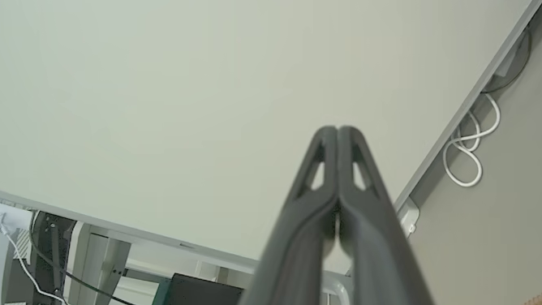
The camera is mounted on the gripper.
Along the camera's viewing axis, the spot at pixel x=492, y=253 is 677 mm out.
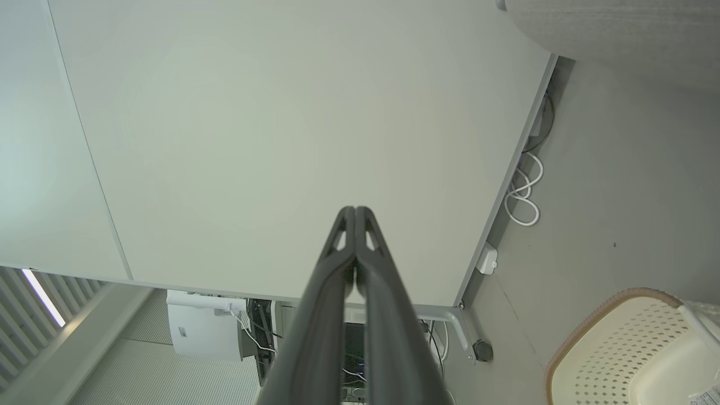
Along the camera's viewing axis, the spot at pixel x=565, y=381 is 431 mm out.
